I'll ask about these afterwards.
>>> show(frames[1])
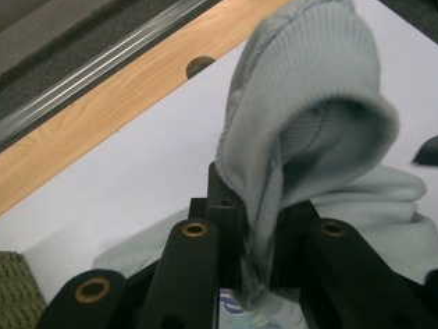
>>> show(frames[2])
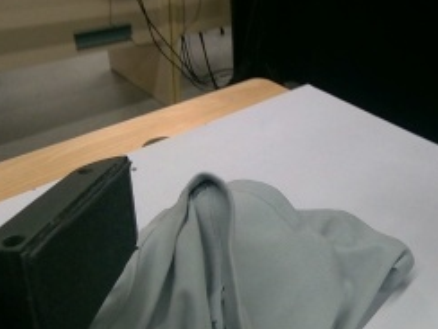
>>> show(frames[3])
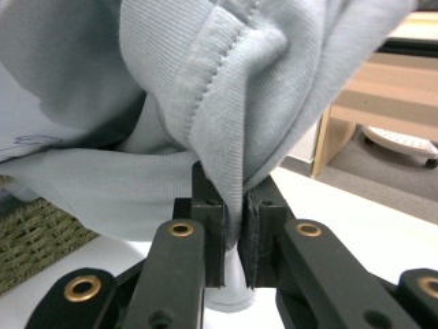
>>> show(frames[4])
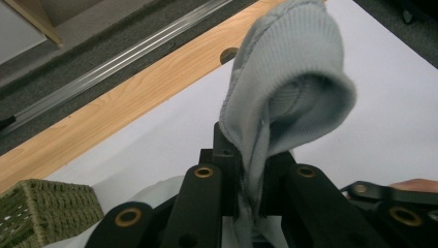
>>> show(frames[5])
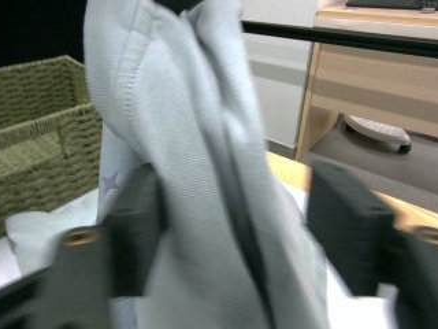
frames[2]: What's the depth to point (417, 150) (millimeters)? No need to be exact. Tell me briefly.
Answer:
Roughly 444 mm from the viewpoint.
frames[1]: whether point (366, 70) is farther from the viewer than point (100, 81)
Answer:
Nope
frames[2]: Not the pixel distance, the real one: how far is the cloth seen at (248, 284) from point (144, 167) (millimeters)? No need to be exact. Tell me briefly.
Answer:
approx 217 mm
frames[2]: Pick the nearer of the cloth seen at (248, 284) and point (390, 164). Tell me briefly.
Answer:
Should be the cloth seen at (248, 284).
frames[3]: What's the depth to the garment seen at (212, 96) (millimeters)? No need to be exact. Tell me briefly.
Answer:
Roughly 76 mm.
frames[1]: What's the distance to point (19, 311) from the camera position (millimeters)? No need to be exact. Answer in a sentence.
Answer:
I'd say 292 mm.
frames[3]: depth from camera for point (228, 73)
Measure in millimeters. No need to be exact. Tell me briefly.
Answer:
Roughly 74 mm.
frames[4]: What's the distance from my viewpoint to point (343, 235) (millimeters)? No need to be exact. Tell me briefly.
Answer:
49 mm.
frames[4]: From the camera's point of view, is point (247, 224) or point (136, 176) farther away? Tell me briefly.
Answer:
Looks like point (136, 176).
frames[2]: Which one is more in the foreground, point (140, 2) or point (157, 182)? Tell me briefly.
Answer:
Going with point (157, 182).
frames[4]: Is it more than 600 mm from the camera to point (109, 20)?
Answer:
Yep
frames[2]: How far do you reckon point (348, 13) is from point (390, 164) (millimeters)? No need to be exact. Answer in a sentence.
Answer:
The distance is about 700 mm.
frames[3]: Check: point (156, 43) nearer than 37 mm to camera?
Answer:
Nope
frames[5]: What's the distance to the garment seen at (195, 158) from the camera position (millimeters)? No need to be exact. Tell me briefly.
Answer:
Approximately 88 mm.
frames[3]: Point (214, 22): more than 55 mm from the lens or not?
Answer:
Yep
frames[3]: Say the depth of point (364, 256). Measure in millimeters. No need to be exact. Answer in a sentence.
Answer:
It's about 322 mm away.
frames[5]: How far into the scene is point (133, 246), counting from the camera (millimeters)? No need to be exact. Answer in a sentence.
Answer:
It's 69 mm away.
